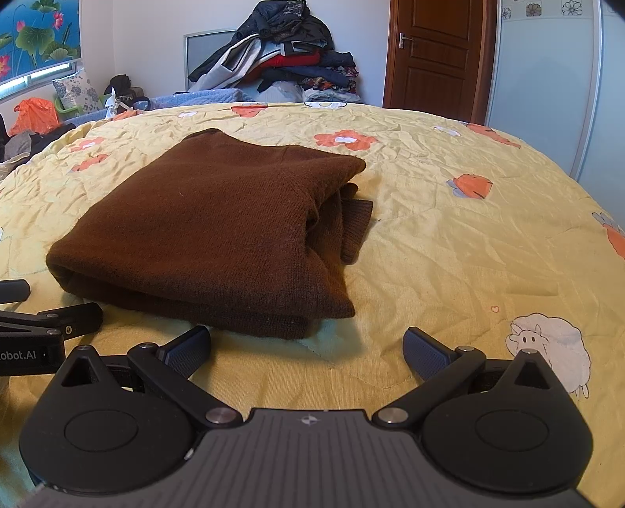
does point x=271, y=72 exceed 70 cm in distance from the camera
yes

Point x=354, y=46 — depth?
195.7 cm

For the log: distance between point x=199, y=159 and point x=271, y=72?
189.0 cm

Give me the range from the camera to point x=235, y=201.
16.9 cm

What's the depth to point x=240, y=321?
14.2 cm

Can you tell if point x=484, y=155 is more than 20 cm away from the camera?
yes

